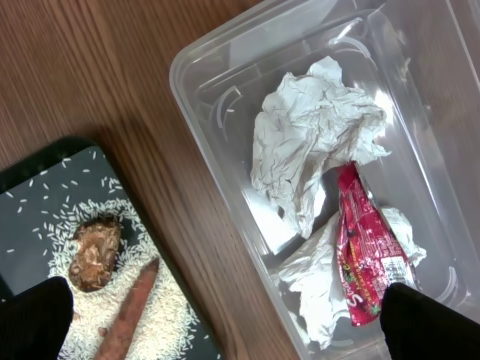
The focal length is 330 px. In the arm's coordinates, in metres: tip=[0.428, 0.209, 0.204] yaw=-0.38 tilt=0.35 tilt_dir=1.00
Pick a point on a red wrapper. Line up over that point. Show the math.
Red wrapper: pixel (370, 254)
Going straight down, the gripper lands at: (211, 190)
Gap right in the image ≈ 0.133 m
Gap up in the image ≈ -0.047 m
Image right, in the arm's axes = (cos(yaw), sin(yaw)) = (cos(-0.38), sin(-0.38)) = (0.929, -0.371)
Image up, in the arm's axes = (-sin(yaw), cos(yaw)) = (0.371, 0.929)
Move = gap right × image right + gap up × image up = 0.133 × (0.929, -0.371) + (-0.047) × (0.371, 0.929) = (0.106, -0.093) m
New position = tip + move = (0.428, 0.209) + (0.106, -0.093) = (0.534, 0.116) m
Distance to move = √(0.106² + (-0.093)²) = 0.141 m
Lined up to begin with (within 0.02 m)? 0.141 ≥ 0.02, so no
